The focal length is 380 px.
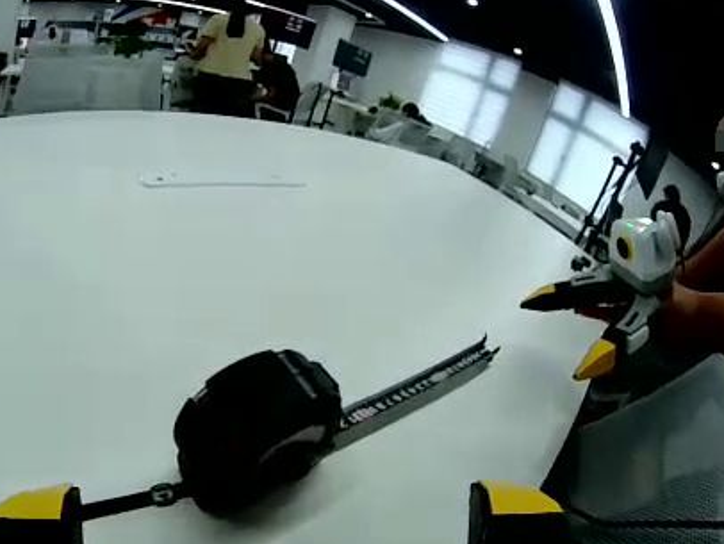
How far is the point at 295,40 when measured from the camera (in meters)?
5.31

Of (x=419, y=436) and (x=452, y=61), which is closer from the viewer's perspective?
(x=419, y=436)

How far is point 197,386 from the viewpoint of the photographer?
0.754 feet

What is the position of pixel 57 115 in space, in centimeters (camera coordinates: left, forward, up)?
(68.5, 61.8, 39.4)

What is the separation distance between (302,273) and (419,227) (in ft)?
1.06

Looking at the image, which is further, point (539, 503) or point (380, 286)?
point (380, 286)

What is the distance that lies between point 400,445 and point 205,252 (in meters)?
0.26

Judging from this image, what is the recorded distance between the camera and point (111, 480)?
0.492ft

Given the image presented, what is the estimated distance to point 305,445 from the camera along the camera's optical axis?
17.3cm

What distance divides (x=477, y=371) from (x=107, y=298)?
1.154 feet

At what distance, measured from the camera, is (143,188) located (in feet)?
1.43

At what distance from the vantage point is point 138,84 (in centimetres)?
91.6

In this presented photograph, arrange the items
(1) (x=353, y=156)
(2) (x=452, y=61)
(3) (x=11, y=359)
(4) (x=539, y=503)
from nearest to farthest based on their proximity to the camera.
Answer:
1. (4) (x=539, y=503)
2. (3) (x=11, y=359)
3. (1) (x=353, y=156)
4. (2) (x=452, y=61)

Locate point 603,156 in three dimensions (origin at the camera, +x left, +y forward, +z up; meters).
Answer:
(-3.388, 4.275, 1.620)

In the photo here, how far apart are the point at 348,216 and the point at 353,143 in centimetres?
62.4

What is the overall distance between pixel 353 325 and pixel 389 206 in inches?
15.51

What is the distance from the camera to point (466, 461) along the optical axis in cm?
26.2

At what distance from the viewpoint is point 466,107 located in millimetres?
5518

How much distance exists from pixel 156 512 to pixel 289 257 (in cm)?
30.2

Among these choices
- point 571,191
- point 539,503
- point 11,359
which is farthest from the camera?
point 571,191

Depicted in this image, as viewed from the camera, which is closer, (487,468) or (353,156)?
(487,468)

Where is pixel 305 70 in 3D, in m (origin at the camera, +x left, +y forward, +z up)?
(0.830, 5.804, 3.477)

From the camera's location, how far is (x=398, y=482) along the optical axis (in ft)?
0.74
